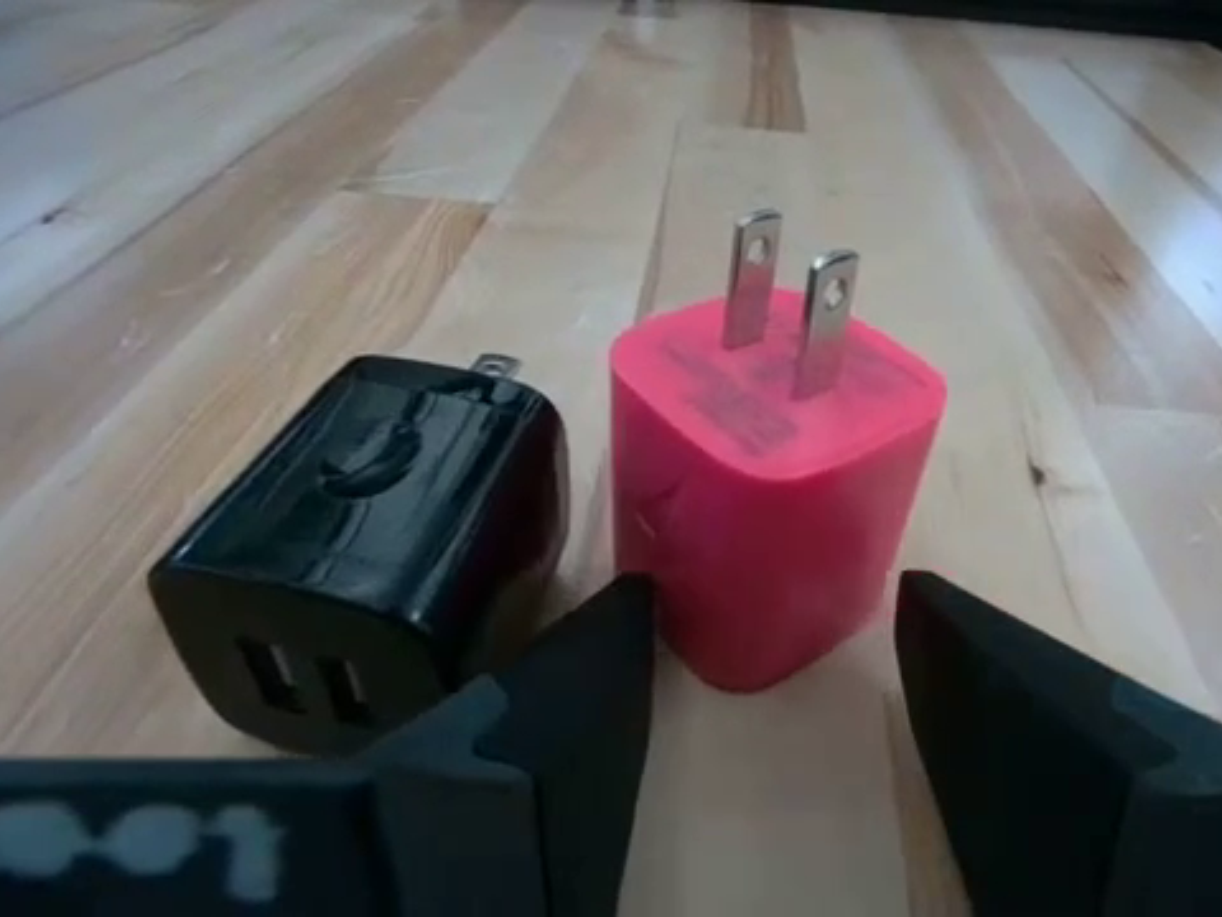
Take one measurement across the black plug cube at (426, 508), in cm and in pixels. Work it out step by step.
True size: about 5.0 cm
Edge pixels: (226, 719), (537, 393)
Size in pixels = sqrt((537 - 226)^2 + (719 - 393)^2) = 451 px
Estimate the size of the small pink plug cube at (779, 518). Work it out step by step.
True size: about 5.1 cm
Edge pixels: (779, 291), (779, 681)
Size in pixels = 681 - 291 = 390 px
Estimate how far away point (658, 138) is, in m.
0.277
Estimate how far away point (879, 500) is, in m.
0.095
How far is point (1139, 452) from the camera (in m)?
0.157
